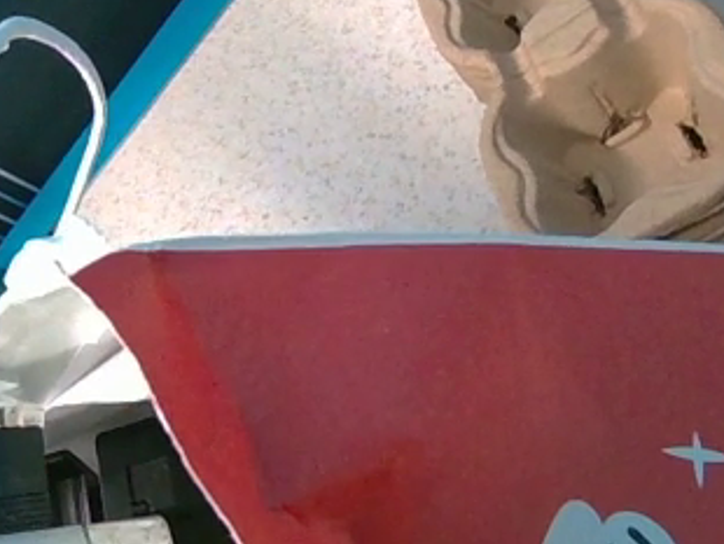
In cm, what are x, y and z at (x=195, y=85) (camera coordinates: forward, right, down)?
(69.5, -12.6, -14.0)

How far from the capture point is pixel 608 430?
0.12 metres

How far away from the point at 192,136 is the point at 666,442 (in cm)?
58.3

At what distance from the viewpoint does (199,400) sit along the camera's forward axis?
0.280 ft

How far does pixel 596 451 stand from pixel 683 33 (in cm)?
28.5

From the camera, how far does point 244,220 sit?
0.60m

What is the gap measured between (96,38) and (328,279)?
0.71 meters

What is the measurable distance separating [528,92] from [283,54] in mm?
282

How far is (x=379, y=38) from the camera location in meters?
0.59

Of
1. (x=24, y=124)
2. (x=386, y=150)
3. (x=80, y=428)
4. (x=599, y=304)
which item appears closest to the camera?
(x=599, y=304)

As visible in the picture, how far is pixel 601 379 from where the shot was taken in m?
0.12

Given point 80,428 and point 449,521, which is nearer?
point 449,521

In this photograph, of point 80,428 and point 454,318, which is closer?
point 454,318

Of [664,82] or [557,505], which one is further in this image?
[664,82]

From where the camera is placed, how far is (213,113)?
0.67m

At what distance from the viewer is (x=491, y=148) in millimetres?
386

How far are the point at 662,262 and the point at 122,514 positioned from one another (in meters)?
0.10

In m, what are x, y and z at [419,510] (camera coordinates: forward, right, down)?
(0.099, 0.006, 0.026)

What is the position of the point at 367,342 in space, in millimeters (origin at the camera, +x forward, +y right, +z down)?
(102, 1, 8)

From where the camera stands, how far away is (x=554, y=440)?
0.11m

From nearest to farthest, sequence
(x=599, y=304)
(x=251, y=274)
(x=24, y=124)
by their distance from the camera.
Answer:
(x=251, y=274) < (x=599, y=304) < (x=24, y=124)

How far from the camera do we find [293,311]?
9.8cm

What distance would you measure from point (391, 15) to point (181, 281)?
0.53 metres
